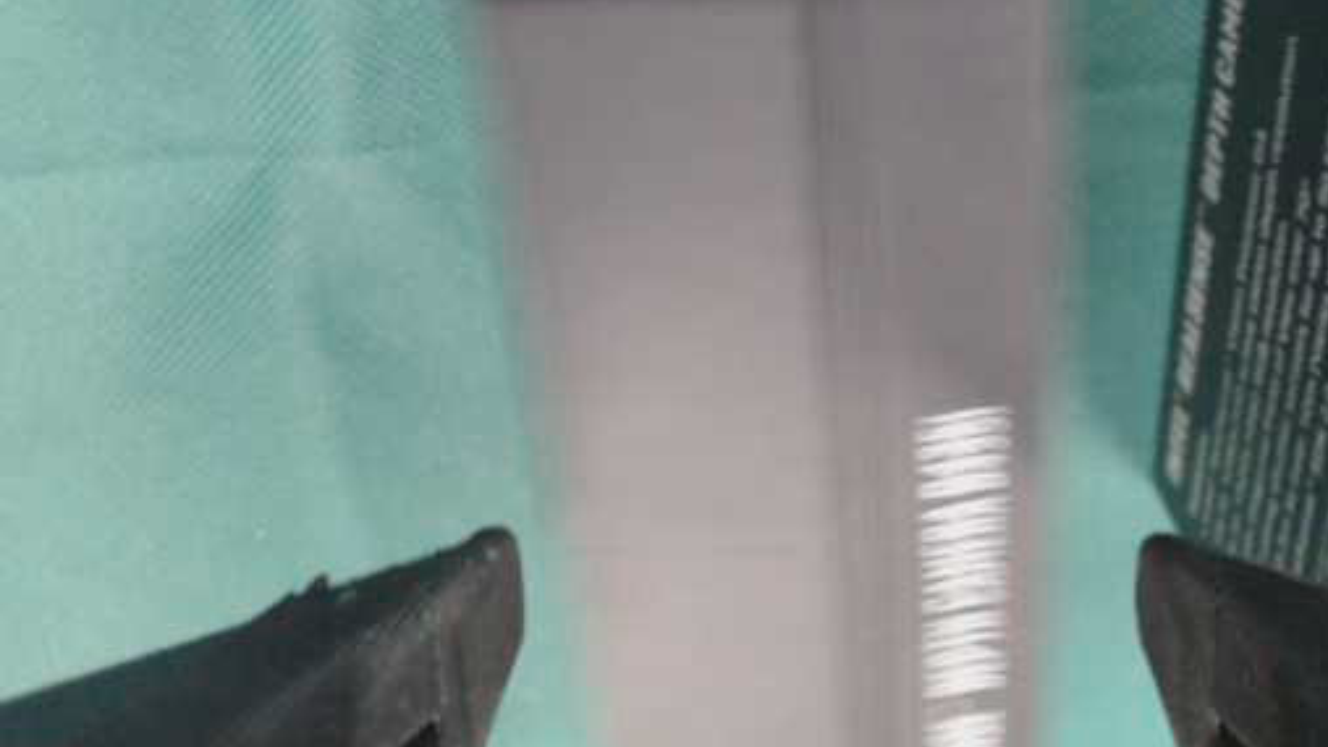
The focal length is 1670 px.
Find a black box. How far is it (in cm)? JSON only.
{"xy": [787, 415], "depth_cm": 16.7}
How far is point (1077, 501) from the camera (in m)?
0.29
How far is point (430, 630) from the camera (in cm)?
13.8
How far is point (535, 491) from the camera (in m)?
0.27
